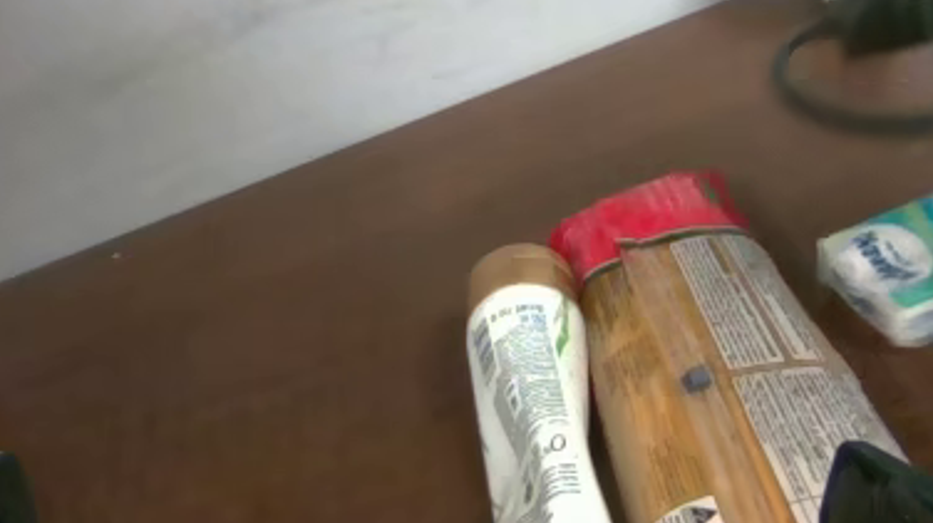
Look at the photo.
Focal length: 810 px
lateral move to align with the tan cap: right: 3.5 cm
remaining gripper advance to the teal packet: 16.8 cm
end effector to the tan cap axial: 21.5 cm
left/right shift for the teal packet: right: 16.5 cm
